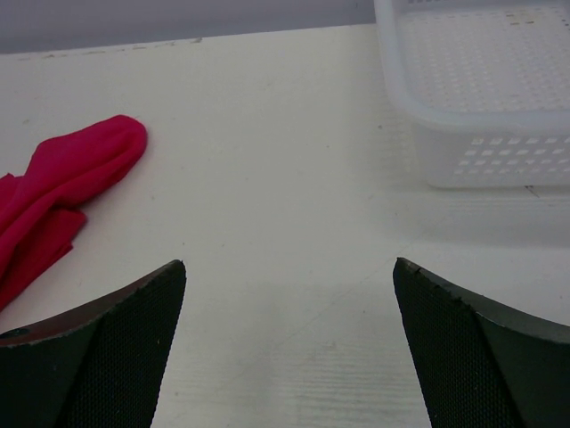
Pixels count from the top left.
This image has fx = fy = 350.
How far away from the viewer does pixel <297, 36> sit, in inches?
18 inches.
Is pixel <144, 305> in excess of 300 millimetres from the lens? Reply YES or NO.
NO.
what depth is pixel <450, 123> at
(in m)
0.19 metres.
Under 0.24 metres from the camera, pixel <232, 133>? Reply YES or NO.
NO.
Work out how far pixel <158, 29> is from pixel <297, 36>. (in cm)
21 centimetres.
